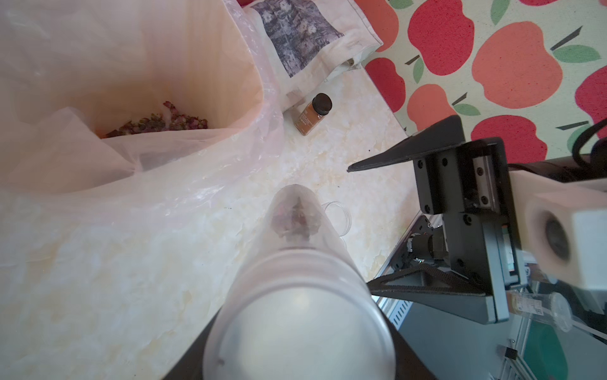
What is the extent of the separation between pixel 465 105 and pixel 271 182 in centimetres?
59.5

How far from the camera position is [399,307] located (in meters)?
0.54

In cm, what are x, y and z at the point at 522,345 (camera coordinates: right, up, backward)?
(74.5, -49.6, -70.8)

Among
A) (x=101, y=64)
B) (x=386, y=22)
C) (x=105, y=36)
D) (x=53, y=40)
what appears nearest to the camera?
(x=53, y=40)

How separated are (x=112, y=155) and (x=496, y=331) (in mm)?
1035

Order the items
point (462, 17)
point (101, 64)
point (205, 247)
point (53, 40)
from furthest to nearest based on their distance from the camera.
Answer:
1. point (462, 17)
2. point (205, 247)
3. point (101, 64)
4. point (53, 40)

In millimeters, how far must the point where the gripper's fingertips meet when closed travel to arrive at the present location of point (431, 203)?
140

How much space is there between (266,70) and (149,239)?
33.2 centimetres

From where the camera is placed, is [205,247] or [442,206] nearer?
[442,206]

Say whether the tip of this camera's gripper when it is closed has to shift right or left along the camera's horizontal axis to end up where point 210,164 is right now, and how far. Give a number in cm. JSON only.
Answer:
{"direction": "left", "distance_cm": 8.0}

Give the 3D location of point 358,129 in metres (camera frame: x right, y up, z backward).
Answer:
(0.173, 0.155, -0.624)

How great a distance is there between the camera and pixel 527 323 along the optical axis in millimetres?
745

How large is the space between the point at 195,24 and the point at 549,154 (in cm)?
81.6

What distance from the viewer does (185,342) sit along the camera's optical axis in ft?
1.17

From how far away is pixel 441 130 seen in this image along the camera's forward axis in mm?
135

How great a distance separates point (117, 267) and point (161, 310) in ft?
0.32

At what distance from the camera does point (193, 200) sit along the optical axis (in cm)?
19.7

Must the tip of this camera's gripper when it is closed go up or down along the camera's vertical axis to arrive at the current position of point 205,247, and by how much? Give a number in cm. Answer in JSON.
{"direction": "down", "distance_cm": 5.6}

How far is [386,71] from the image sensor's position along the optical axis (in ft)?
2.35

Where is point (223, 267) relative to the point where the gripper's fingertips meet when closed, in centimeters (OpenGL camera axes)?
(-14.4, -9.4, -30.8)

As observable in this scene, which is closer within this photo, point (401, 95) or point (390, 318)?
point (390, 318)

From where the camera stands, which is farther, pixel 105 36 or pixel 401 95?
pixel 401 95

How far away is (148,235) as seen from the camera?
36.6 centimetres

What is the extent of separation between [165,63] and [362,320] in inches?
15.13

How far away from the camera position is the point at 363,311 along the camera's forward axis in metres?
0.06

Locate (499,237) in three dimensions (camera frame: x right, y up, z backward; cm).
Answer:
(13.0, -3.1, -13.7)

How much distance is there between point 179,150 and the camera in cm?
16.9
